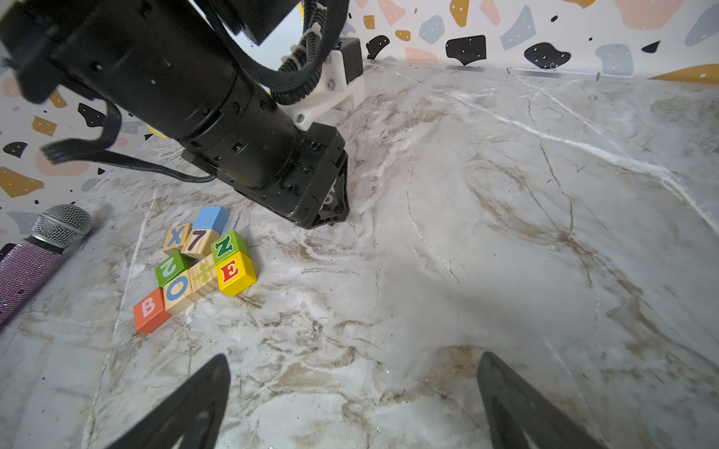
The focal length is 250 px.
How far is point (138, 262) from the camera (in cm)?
30.8
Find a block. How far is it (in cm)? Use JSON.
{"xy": [151, 314], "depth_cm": 24.5}
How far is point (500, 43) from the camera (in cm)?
33.6
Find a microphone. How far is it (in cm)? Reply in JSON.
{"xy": [61, 226], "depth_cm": 32.9}
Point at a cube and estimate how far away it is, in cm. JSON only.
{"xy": [213, 216], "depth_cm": 29.5}
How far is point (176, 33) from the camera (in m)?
0.103
